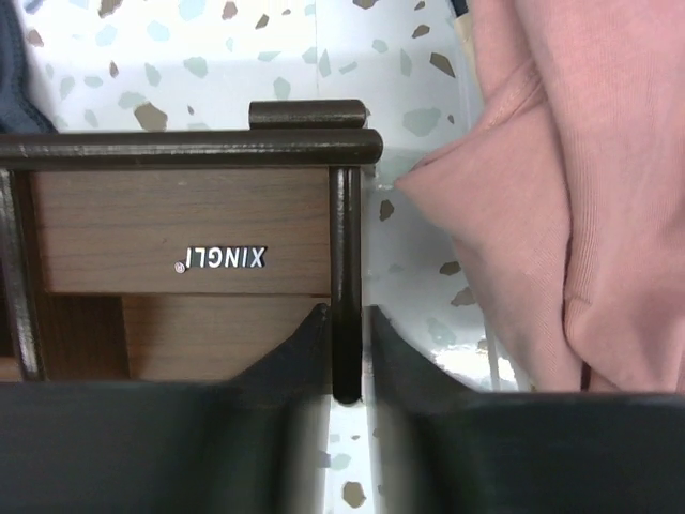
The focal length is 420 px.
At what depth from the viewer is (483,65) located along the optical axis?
0.392ft

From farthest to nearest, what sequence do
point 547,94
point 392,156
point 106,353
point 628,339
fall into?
point 392,156 → point 106,353 → point 628,339 → point 547,94

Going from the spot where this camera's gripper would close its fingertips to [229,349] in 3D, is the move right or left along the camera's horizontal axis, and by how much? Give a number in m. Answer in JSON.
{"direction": "left", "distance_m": 0.050}

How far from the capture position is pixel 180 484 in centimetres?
3.0

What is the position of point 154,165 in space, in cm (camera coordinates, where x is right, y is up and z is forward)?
(-5.5, 2.7, 11.6)

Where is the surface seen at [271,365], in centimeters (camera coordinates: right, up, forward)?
(-1.7, -2.2, 9.0)

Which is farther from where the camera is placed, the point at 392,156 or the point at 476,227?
the point at 392,156

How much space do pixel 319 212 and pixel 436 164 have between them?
3.7 centimetres

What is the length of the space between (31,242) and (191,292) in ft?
0.170

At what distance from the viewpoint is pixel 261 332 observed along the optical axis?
0.175 m

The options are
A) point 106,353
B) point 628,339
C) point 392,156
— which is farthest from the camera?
point 392,156

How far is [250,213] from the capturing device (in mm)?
125

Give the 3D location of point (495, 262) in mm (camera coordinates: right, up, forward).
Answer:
(41, 0, 119)

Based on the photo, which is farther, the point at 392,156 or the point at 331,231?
the point at 392,156

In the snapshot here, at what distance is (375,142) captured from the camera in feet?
0.349

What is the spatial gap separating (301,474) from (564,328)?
0.100 m

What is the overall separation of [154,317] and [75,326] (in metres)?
0.032

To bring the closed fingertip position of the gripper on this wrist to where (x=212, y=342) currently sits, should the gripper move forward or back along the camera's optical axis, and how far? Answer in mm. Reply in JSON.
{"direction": "forward", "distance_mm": 27}

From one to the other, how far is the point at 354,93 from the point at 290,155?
0.155 metres

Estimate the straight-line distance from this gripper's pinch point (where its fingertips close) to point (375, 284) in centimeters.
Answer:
10.9

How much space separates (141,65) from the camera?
250mm

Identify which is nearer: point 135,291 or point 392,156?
point 135,291

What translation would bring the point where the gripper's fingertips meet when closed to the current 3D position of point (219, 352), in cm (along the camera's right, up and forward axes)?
(-5.4, -2.0, 2.8)

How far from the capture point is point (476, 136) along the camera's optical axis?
0.118 m

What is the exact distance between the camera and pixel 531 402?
3.3 centimetres

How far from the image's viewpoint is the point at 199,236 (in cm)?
12.8
